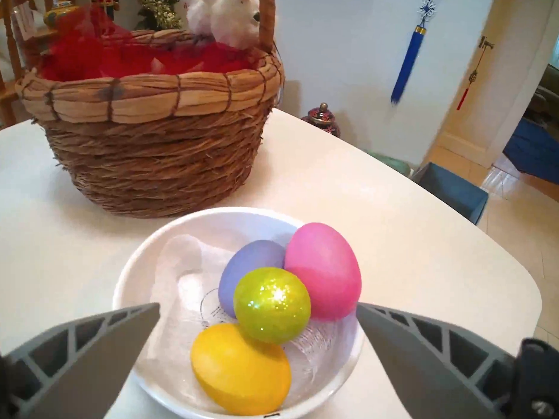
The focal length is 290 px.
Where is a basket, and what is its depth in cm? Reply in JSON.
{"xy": [148, 144], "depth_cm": 20.6}
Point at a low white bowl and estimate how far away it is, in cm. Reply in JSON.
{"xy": [328, 349], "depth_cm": 15.2}
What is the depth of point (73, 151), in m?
0.208
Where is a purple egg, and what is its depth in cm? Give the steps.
Location: (262, 253)
Edges: (219, 302), (275, 242)
Apparent size = √((275 − 219)² + (302 − 242)²) = 82 px
Real size ≈ 5.0 cm
Depth = focal length × real size / apparent size = 290 × 5.0 / 82 = 17.7 cm
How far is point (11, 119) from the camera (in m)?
1.056
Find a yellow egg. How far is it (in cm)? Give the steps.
Location: (243, 374)
Edges: (191, 348), (286, 395)
Apparent size = √((286 − 191)² + (395 − 348)²) = 106 px
Real size ≈ 5.1 cm
Depth = focal length × real size / apparent size = 290 × 5.1 / 106 = 14.0 cm
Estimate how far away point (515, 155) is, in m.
2.384
